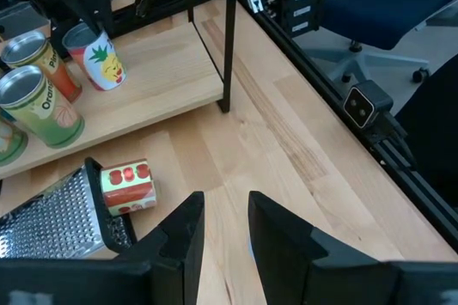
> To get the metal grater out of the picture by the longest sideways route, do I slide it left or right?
right
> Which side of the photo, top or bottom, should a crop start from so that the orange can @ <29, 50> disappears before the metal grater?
top
